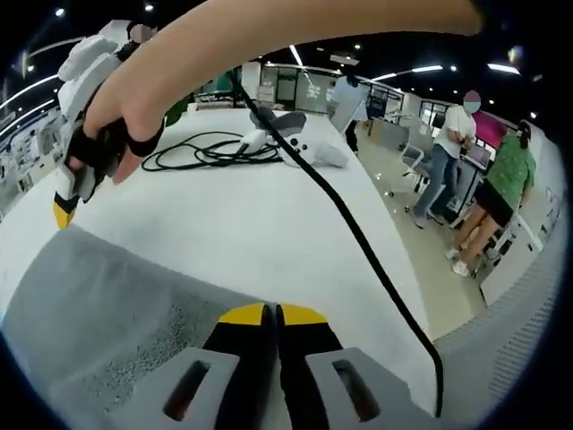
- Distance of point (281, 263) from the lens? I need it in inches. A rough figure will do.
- about 6 in
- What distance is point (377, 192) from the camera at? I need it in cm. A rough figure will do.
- about 30 cm
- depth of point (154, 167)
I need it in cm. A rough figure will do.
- about 30 cm
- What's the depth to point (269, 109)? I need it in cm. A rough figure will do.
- about 54 cm
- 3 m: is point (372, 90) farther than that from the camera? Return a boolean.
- true
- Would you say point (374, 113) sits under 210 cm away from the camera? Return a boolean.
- false
